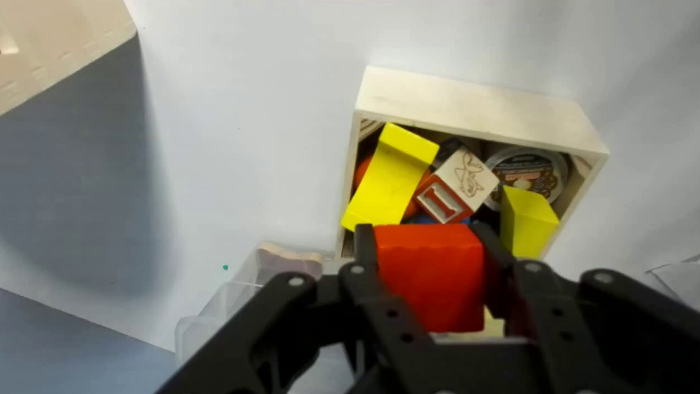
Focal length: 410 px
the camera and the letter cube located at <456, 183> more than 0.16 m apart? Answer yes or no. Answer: Yes.
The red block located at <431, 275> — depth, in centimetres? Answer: 14.7 cm.
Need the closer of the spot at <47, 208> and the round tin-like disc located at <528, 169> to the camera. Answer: The round tin-like disc located at <528, 169>.
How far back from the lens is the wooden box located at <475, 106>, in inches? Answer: 8.9 in.
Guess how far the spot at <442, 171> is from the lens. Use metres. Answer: 0.216 m.
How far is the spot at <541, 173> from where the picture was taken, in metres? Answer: 0.228 m.
